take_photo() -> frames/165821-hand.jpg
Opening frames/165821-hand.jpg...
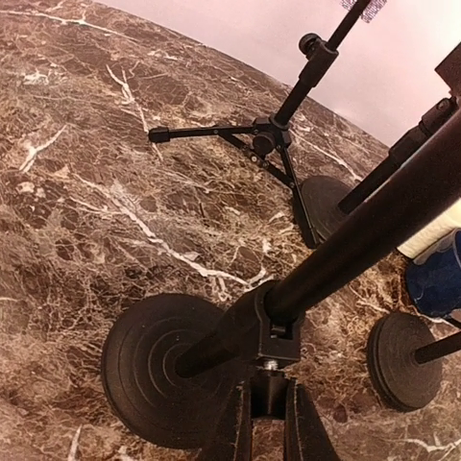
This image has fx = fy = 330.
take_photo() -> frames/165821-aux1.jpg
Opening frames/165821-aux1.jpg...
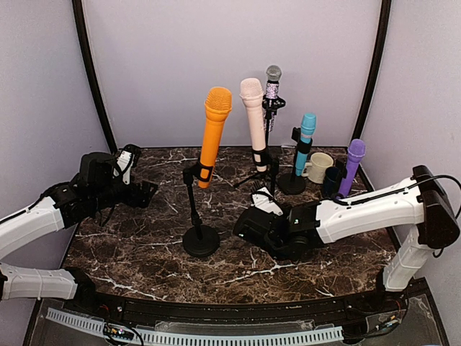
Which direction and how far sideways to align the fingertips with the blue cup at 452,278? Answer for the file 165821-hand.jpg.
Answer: 202 mm to the right.
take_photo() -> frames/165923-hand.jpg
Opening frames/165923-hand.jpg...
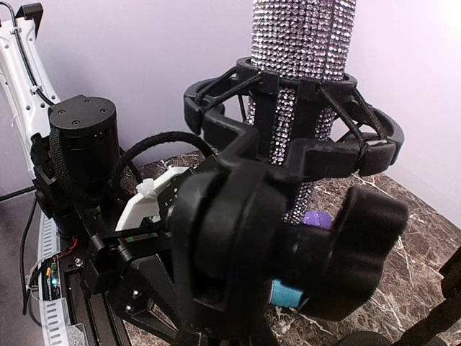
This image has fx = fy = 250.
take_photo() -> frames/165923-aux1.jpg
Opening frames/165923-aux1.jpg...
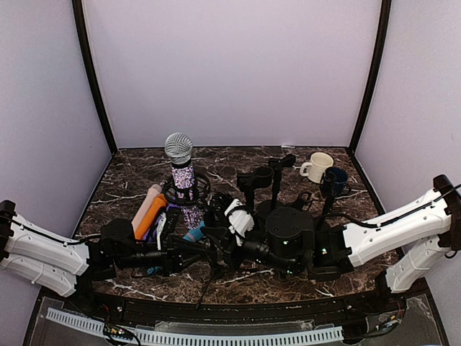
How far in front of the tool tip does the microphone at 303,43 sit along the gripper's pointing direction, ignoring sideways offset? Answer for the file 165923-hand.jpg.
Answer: About 31 mm.
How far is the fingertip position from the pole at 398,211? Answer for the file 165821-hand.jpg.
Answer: About 70 mm.
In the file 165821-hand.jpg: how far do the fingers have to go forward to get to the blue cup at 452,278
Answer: About 201 mm.
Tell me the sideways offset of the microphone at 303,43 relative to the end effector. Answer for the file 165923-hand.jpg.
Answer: 29 mm to the right.
